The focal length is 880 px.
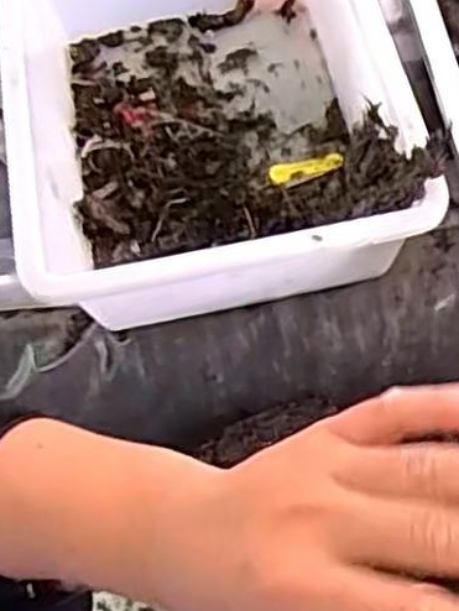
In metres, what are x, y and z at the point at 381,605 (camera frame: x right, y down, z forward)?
(0.043, 0.084, 0.247)

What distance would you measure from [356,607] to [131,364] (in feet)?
1.423

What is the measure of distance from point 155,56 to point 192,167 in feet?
0.446

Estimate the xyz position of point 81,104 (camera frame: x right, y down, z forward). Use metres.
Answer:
(-0.122, -0.167, 0.746)

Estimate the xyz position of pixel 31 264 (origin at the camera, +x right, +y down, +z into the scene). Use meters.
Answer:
(-0.121, -0.026, 0.563)

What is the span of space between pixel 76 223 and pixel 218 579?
411 mm

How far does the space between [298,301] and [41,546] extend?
1.211 ft

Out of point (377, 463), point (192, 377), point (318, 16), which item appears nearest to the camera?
point (377, 463)

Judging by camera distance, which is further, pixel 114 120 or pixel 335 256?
pixel 114 120

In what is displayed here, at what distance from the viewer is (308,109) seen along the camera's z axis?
0.735 metres

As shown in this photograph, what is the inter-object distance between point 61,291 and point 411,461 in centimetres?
34.3

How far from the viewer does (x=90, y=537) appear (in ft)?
1.059

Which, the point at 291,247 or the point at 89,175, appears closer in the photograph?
the point at 291,247

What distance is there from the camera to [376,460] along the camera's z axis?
0.270 metres

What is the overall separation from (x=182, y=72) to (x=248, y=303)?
233mm

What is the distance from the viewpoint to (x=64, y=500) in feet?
1.083

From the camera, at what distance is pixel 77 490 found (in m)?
0.330

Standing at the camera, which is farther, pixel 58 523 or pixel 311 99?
pixel 311 99

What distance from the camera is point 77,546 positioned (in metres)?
0.326

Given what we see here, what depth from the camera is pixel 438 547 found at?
0.816ft

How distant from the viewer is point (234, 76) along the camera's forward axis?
75.4 cm

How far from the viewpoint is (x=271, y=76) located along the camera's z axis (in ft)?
2.475

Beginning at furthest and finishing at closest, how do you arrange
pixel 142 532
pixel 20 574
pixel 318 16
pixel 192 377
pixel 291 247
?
pixel 318 16, pixel 192 377, pixel 291 247, pixel 20 574, pixel 142 532
